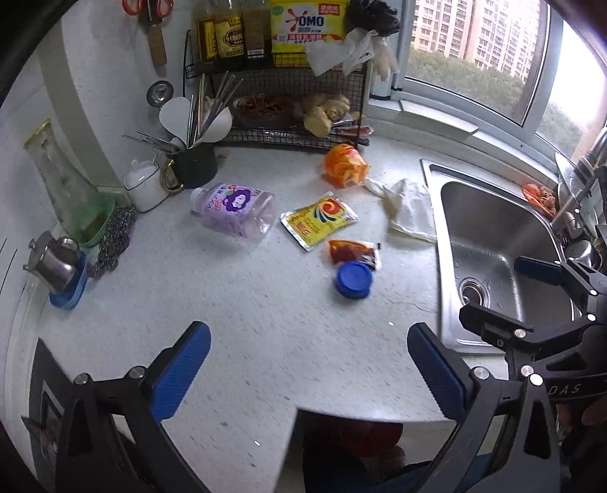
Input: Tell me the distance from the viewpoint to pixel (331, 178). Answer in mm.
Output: 383 millimeters
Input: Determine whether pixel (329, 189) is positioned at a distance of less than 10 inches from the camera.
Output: No
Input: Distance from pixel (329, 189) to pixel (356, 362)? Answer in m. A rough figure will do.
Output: 0.26 meters
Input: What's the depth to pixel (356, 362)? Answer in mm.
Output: 224 millimeters
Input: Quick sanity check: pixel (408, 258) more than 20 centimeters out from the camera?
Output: Yes
